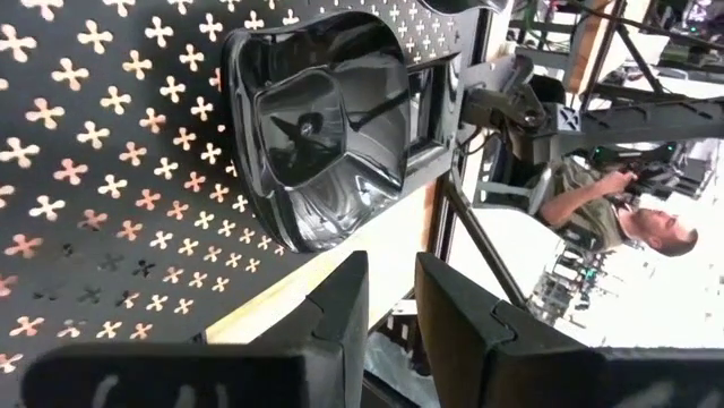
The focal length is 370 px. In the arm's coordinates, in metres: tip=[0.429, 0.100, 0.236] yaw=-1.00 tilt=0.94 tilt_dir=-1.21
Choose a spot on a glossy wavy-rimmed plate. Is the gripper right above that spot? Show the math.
Glossy wavy-rimmed plate: at (322, 125)
Where the gripper would land: (285, 220)
Gap right in the picture ≈ 0.030 m
Gap up in the picture ≈ 0.027 m
Picture right, in the arm's axes = (cos(yaw), sin(yaw)) = (cos(-1.00), sin(-1.00)) = (0.540, -0.841)
Picture up, in the arm's axes = (-sin(yaw), cos(yaw)) = (0.841, 0.540)
Move = gap right × picture right + gap up × picture up = 0.030 × (0.540, -0.841) + 0.027 × (0.841, 0.540) = (0.039, -0.011) m
Target = tip + move = (0.429, 0.100) + (0.039, -0.011) = (0.468, 0.089) m
Distance to move = √(0.039² + (-0.011)²) = 0.041 m
Lined up (within 0.02 m)? 0.041 ≥ 0.02, so no
